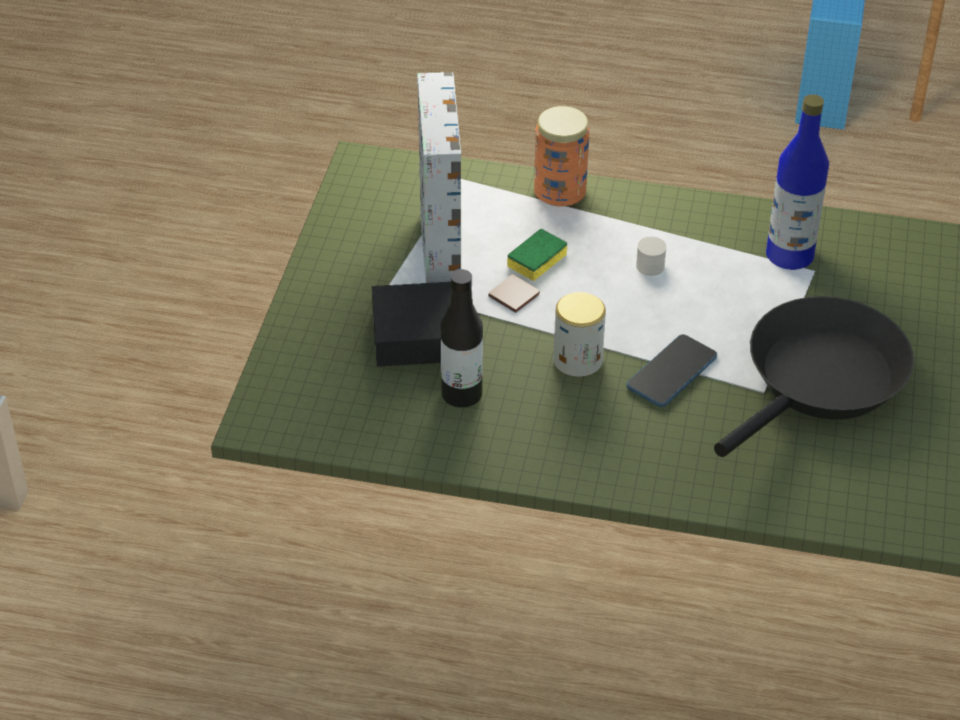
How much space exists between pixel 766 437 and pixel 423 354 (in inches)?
20.37

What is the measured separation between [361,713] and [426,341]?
0.904 metres

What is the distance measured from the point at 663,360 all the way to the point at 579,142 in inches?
15.97

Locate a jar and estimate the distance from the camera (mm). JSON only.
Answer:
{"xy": [561, 156], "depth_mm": 3075}

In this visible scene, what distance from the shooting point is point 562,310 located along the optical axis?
282.0cm

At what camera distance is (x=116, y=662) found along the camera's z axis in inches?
139.46

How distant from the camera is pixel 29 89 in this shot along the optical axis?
478.2 cm

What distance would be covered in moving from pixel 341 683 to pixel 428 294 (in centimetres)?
91.6

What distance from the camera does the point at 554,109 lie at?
3100 mm

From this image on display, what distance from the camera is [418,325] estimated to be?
2878 millimetres

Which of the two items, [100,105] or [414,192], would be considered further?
[100,105]

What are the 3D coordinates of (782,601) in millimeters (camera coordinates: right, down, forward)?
(569, 454, 3650)

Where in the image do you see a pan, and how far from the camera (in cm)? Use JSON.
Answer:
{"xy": [824, 362], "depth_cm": 289.3}

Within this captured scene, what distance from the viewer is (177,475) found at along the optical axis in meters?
3.871

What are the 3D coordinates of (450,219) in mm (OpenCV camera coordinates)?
(-44, -209, 2883)

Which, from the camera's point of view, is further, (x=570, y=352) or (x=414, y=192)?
(x=414, y=192)

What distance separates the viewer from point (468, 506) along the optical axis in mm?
3815

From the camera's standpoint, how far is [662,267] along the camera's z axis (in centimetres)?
303.4

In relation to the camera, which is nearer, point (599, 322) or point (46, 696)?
point (599, 322)
